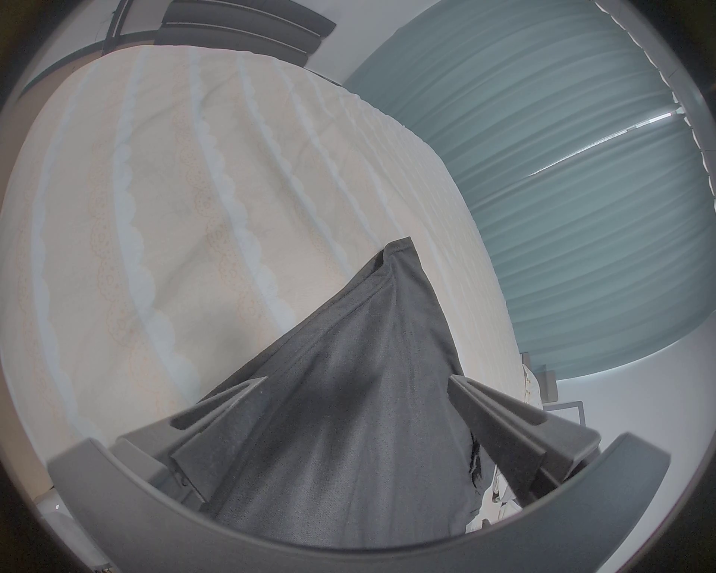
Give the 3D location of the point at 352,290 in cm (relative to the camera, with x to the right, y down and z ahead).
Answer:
(-0.4, 0.4, 17.9)

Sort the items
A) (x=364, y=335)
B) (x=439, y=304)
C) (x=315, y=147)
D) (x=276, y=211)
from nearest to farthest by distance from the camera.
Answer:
(x=276, y=211)
(x=364, y=335)
(x=315, y=147)
(x=439, y=304)

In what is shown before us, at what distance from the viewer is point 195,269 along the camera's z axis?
0.099m

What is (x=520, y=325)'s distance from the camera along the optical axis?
1.219 m

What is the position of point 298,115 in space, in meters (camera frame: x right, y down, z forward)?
(-0.082, -0.238, 0.210)

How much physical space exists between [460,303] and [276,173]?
15.20 inches

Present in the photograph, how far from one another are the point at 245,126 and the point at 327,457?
30.5cm

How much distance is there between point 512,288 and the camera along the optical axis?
1192 millimetres

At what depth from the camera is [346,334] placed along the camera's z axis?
15.9 cm

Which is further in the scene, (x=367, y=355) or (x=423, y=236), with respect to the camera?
(x=423, y=236)

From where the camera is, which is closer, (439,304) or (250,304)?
(250,304)

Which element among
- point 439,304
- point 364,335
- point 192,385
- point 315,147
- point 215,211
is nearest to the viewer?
point 192,385

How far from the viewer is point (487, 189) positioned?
3.559 ft

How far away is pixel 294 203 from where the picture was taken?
16.3 centimetres

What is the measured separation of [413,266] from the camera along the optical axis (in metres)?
0.249

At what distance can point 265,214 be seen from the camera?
139 millimetres

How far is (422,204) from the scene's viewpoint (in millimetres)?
387

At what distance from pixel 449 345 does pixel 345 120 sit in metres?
0.430

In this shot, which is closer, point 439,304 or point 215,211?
point 215,211

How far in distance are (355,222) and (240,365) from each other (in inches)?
7.26

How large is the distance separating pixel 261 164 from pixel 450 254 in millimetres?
404

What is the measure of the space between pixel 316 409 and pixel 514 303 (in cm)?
163.2

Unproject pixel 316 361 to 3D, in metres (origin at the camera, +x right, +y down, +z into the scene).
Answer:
(-0.030, 0.056, 0.137)
